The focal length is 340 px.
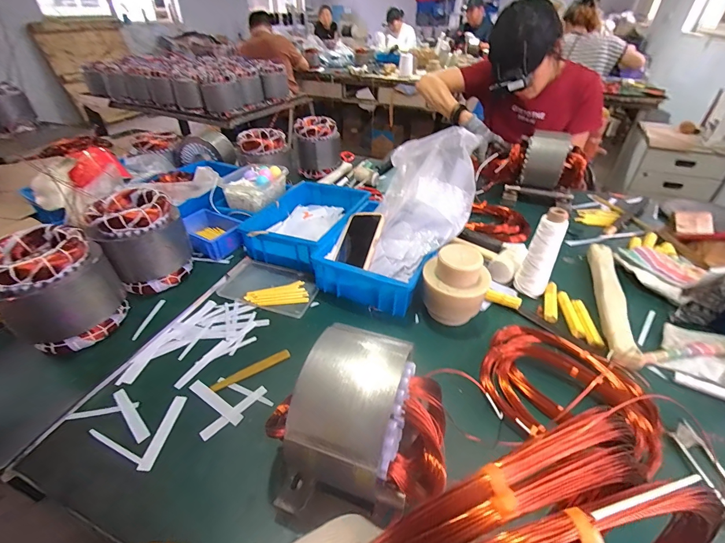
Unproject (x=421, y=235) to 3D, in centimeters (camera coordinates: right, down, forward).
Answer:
(11.3, -6.8, 64.6)

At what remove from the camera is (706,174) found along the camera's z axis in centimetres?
195.2

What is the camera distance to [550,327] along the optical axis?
59.9 centimetres

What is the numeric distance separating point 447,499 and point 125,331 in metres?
0.623

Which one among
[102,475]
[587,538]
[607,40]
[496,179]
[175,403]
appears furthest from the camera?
[607,40]

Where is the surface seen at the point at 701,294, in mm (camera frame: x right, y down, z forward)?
(614, 42, 610)

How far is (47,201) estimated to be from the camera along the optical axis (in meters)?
0.762

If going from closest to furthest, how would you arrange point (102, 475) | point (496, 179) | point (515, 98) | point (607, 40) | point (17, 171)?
point (102, 475) < point (496, 179) < point (515, 98) < point (17, 171) < point (607, 40)

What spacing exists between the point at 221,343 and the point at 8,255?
0.344m

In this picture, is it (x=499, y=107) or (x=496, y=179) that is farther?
(x=499, y=107)

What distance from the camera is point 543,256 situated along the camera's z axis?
0.624 metres

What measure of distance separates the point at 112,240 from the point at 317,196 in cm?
48.2

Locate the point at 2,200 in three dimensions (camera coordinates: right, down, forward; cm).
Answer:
(-104.2, -20.6, 97.1)

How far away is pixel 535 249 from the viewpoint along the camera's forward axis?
24.49 inches

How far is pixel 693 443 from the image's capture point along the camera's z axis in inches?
17.04

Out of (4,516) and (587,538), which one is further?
(4,516)

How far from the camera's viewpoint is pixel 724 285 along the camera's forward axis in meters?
0.583

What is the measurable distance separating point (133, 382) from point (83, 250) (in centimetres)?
21.9

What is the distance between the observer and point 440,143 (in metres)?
0.590

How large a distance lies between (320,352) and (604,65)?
2.705m

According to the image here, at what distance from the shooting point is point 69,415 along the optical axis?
0.460 meters

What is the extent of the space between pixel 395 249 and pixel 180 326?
0.417 metres

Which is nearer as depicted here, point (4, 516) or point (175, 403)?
point (175, 403)
